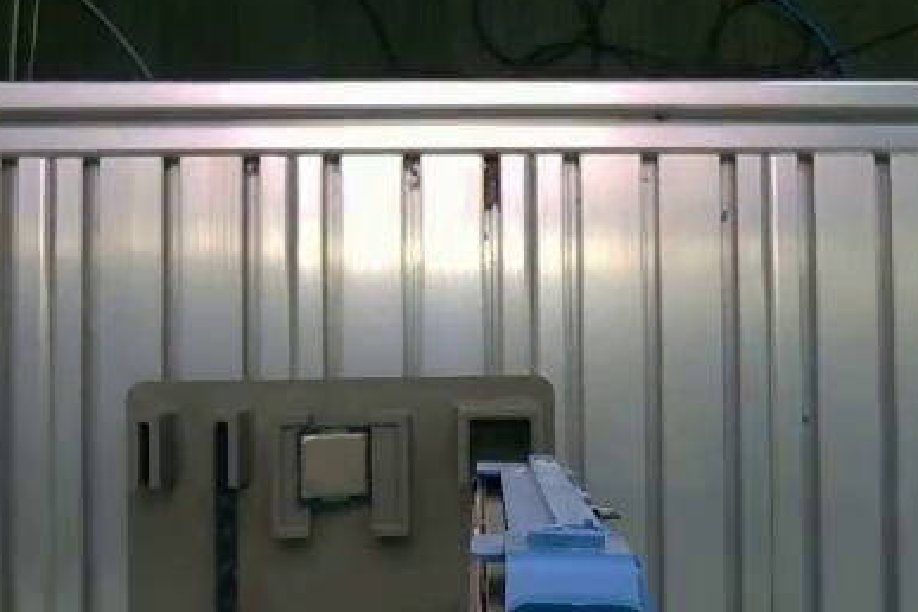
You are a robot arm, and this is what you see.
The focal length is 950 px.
camera depth of the grey fixture plate located at (214, 589) (cm): 45.3
the small square silver chip located at (333, 461) camera distance (cm): 45.0
width of the small square silver chip located at (333, 461) in scene (cm): 3.1
